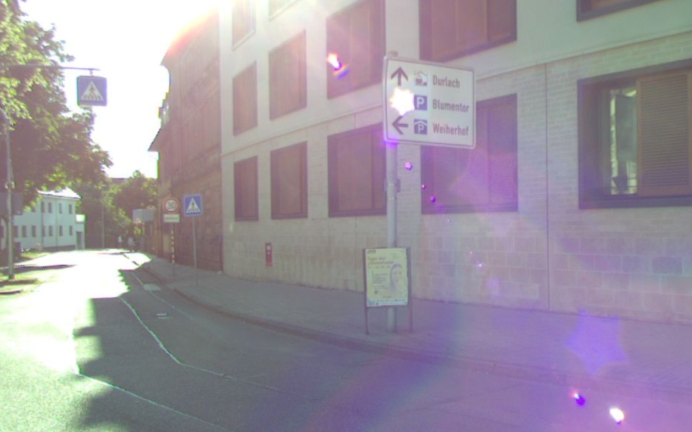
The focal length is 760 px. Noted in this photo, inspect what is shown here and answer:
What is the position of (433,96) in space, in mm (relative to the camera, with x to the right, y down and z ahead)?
(1349, -1775, 11472)

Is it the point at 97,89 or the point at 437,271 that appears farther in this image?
the point at 97,89

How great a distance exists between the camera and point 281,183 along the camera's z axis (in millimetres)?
23768

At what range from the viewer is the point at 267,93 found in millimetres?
24244

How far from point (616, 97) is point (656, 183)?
2804 mm

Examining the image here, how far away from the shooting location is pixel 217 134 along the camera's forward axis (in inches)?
1253

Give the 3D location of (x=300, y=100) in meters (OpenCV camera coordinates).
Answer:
(-1.22, -3.24, 22.21)

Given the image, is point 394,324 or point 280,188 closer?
point 394,324

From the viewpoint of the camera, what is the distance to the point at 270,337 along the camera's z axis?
42.7ft

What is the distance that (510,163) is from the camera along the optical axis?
45.2 ft

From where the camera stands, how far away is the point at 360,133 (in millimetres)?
18064

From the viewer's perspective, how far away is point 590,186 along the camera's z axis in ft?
39.5

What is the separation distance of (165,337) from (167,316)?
12.8 feet

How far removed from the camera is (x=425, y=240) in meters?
15.7

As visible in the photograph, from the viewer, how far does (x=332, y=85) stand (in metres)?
19.8

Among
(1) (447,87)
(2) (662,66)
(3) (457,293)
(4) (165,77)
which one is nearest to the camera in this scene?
(2) (662,66)

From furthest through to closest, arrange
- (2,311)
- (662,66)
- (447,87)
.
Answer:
(2,311) → (447,87) → (662,66)

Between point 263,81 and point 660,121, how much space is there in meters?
15.8

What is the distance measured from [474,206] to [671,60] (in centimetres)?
501

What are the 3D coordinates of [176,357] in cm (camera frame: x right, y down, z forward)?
(-230, 190, 1083)

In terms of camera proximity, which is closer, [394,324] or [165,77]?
[394,324]

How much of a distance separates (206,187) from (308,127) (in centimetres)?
1452

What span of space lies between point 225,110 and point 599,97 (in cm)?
1928
